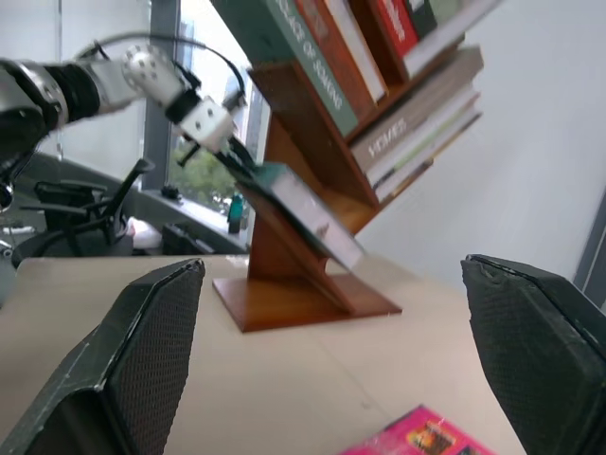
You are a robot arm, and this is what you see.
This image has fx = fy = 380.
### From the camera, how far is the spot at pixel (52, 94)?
roughly 36.7 centimeters

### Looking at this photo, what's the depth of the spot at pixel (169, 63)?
roughly 43.9 centimeters

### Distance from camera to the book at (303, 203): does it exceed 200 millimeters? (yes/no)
yes

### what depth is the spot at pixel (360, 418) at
roughly 36.6 centimeters

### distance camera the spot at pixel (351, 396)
roughly 39.2 centimeters

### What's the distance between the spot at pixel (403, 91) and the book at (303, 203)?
roughly 20.6 centimeters

